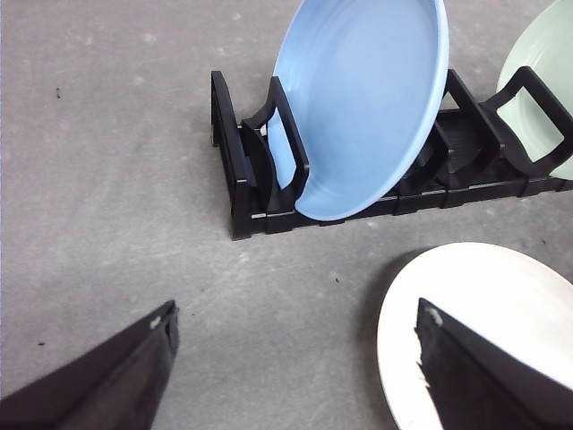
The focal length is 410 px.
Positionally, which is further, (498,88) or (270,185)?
(498,88)

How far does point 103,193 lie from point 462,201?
334 mm

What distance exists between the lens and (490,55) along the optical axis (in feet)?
1.843

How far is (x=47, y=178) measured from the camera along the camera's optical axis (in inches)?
13.86

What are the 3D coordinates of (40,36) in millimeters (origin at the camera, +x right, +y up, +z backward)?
(-285, 198, -451)

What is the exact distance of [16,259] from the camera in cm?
30.9

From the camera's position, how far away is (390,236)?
0.377 meters

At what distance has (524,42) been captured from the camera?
17.65 inches

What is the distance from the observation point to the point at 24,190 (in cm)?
34.3

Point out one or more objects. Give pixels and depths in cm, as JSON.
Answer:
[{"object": "white plate", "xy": [474, 277], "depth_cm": 35.2}]

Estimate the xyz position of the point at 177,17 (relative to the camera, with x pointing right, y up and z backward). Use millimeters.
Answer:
(-150, 245, -508)

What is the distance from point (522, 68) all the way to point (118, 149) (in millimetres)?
413

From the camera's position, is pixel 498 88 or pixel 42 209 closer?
pixel 42 209

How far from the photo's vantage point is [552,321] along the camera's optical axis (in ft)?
1.119

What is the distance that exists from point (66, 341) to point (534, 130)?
0.475 m

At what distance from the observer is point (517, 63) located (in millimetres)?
453

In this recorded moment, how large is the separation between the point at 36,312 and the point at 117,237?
0.251ft

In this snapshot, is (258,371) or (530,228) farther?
(530,228)
